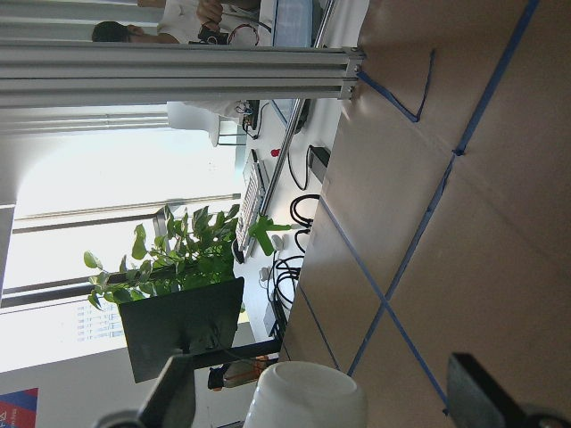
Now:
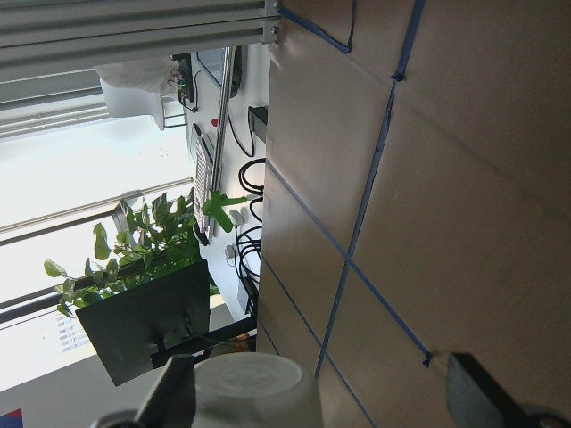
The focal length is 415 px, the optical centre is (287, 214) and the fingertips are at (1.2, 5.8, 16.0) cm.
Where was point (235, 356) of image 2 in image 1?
[302, 364]
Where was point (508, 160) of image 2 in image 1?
[548, 241]
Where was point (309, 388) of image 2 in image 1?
[361, 397]
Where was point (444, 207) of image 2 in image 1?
[484, 271]
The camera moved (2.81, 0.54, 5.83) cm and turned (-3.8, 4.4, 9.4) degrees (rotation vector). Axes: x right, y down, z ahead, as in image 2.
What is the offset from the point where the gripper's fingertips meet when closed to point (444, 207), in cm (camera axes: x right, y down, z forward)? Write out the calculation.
Match in image 1: (484, 271)
Lens distortion: small
Corrected for the turn = (484, 271) rotated by (3.8, -4.4, -9.4) degrees = (450, 213)
Parallax in x = 450 − 444 = 6 px, too small to triangulate
Depth ≈ 37.4 cm
Right of the camera = (x − centre x) × depth / focal length = (444 − 287) × 37.4 / 415 = 14.1 cm
Down from the camera = (y − centre y) × depth / focal length = (207 − 214) × 37.4 / 415 = -0.6 cm
Offset = (right, down, depth) − fingertips = (14.1, -0.6, 37.4) − (1.2, 5.8, 16.0) = (12.9, -6.4, 21.4) cm
If I closed now, would that point be between the fingertips? no
